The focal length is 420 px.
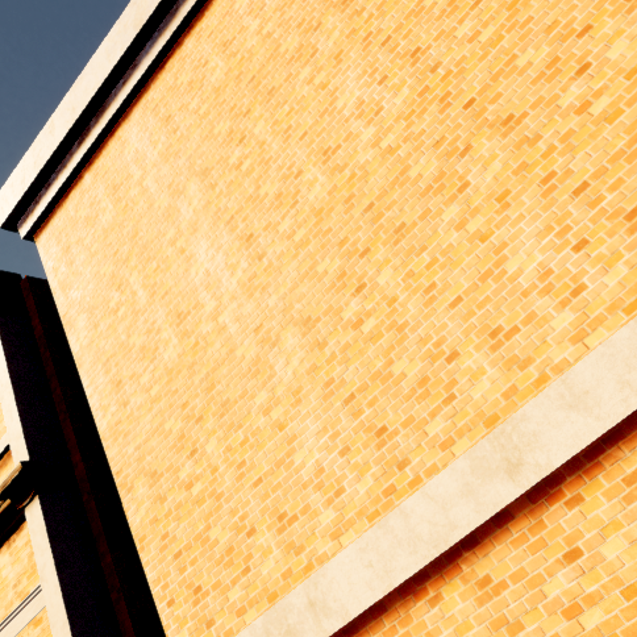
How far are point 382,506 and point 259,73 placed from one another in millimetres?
4476

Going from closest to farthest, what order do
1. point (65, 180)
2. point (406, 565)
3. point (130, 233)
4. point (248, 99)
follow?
point (406, 565), point (248, 99), point (130, 233), point (65, 180)

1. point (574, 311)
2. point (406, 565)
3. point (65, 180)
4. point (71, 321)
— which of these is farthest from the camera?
point (65, 180)

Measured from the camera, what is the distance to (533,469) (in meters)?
2.57

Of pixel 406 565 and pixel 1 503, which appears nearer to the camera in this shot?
pixel 406 565

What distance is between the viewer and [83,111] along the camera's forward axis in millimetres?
5983

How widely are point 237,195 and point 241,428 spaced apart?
2360 mm

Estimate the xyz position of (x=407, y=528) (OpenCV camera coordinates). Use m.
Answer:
(0.63, 1.45, 2.96)

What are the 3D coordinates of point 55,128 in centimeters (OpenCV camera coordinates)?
(-371, -274, 629)

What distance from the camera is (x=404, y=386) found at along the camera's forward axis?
3.21 m

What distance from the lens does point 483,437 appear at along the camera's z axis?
285 centimetres

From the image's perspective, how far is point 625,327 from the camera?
2.38m

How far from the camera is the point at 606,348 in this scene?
243 centimetres

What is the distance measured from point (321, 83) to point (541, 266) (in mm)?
2815

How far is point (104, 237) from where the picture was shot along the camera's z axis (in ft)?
18.6

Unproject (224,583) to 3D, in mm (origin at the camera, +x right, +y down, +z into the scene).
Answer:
(-785, 2279, 3868)

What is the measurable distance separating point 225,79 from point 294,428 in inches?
157

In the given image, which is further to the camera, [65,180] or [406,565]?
[65,180]

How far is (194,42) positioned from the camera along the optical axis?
5.31m

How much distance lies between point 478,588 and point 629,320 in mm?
1985

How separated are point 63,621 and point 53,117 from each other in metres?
6.32

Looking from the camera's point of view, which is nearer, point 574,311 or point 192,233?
point 574,311

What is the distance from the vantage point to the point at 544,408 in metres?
2.57
